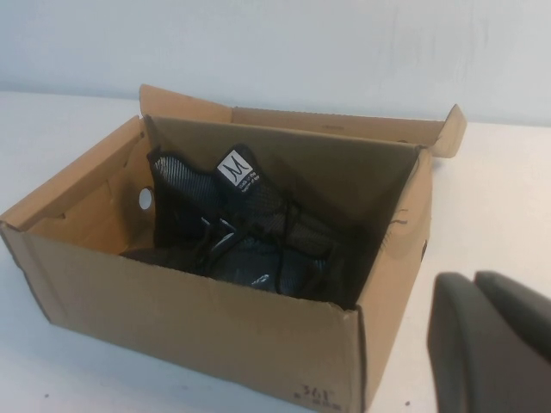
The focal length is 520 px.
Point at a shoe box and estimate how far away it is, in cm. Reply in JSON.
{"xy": [314, 354], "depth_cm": 35.1}
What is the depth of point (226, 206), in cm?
50.0
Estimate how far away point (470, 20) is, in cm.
66.7
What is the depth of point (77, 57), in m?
0.93
